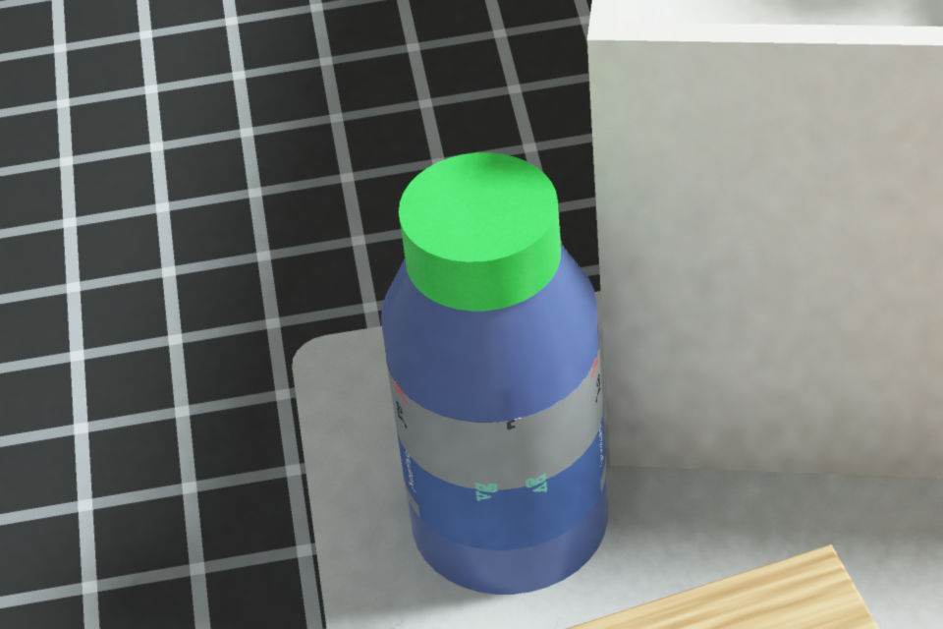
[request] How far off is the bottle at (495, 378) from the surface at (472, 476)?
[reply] 2.8 cm
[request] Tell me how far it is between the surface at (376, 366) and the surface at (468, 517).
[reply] 7.5 cm
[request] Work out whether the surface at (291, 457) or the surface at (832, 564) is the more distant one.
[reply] The surface at (291, 457)
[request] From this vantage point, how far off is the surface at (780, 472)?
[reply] 51.8 cm
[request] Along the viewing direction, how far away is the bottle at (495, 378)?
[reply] 45.4 cm
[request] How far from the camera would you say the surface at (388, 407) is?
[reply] 54.0 cm
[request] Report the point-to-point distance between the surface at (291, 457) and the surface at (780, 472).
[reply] 10.9 cm
